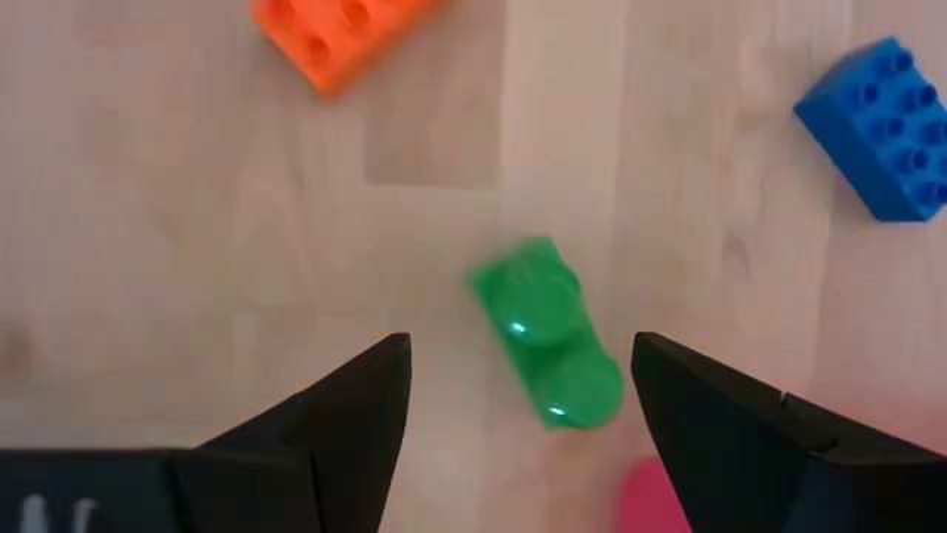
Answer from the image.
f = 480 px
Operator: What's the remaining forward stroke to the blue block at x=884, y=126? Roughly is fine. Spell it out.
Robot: eight centimetres
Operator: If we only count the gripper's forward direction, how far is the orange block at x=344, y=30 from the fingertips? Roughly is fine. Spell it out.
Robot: seven centimetres
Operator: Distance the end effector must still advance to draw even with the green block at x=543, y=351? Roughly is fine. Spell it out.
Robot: four centimetres
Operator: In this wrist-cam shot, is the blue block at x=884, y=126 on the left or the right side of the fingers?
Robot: right
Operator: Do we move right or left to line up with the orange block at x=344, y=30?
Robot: left
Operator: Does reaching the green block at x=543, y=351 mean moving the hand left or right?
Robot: right
